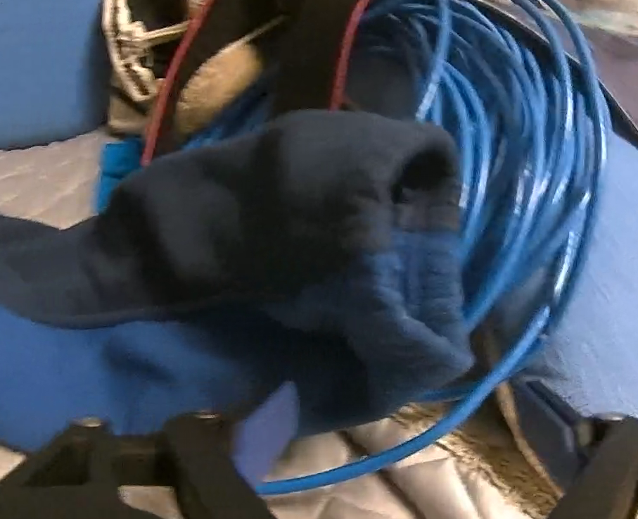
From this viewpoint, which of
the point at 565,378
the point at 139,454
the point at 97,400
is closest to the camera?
the point at 139,454

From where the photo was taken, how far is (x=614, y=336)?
194mm

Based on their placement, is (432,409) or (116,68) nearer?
(432,409)

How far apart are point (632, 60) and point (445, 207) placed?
21.8 cm

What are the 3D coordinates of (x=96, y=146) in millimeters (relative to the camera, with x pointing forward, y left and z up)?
(482, 224, 109)

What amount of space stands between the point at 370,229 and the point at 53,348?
181 mm

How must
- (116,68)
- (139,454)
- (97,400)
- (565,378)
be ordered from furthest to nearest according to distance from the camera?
(116,68) → (97,400) → (565,378) → (139,454)

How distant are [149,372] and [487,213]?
6.42 inches

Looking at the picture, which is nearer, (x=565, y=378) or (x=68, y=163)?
(x=565, y=378)

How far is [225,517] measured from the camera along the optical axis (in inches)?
2.49

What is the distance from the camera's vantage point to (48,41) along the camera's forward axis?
455mm

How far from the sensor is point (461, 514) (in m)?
0.21

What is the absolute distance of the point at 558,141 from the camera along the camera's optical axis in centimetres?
21.6

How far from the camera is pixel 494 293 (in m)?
0.20

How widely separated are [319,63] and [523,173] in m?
0.15

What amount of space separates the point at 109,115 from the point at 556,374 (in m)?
0.47

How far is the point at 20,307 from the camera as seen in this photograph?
268 millimetres

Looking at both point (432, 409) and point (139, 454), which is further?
point (432, 409)

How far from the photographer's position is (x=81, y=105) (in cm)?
49.8

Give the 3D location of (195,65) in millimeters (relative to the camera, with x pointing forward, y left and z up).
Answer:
(381, 100, 148)

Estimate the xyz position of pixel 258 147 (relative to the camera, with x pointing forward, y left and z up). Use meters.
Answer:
(0.217, 0.026, 0.046)

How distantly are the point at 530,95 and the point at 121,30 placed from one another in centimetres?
38.6

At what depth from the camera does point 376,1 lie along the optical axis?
300 millimetres
